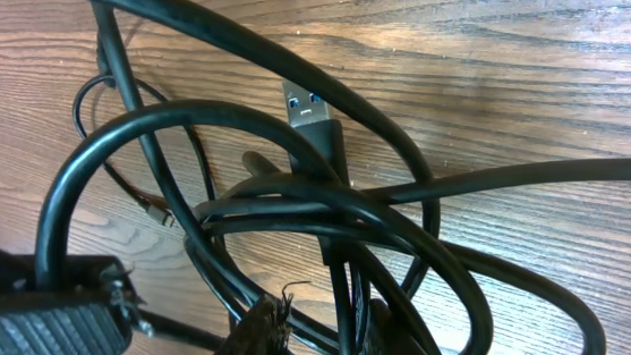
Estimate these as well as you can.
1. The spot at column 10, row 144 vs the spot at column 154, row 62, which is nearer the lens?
The spot at column 154, row 62 is closer to the camera.
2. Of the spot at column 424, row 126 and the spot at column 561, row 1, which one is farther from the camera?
The spot at column 424, row 126 is further away.
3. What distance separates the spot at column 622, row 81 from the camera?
The camera is 13.8 centimeters from the spot at column 622, row 81.
